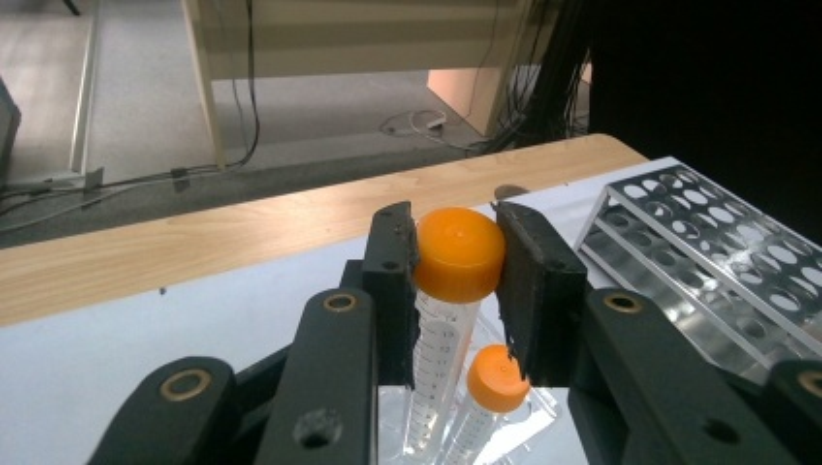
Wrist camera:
the orange cap at (460,239) width across: 2.0 centimetres.
the orange cap at (460,239) camera distance: 10.3 centimetres.
